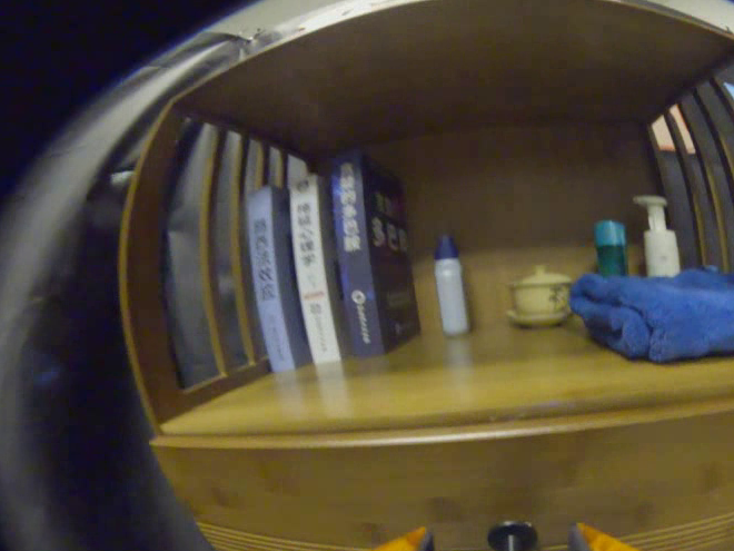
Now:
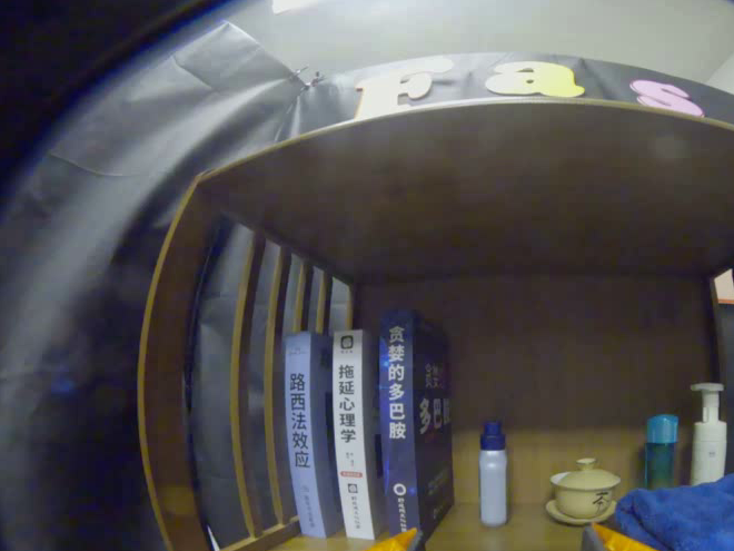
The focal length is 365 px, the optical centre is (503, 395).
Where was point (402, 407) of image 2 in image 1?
[355, 223]
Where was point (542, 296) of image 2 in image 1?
[485, 140]
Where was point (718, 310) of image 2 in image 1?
[658, 150]
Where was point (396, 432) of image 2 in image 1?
[351, 244]
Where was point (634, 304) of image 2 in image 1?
[575, 142]
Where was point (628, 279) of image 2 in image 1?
[568, 123]
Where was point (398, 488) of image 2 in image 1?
[357, 295]
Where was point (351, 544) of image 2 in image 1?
[320, 372]
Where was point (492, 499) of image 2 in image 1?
[451, 306]
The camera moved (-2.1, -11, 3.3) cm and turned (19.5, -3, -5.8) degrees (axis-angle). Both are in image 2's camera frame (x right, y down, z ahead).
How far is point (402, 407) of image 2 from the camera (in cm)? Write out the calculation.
In image 1: (355, 223)
Lens distortion: too large to triangulate
Depth by eye ≈ 33.7 cm
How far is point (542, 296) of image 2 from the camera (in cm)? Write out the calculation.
In image 1: (485, 140)
Lens distortion: too large to triangulate
Depth by eye ≈ 50.2 cm
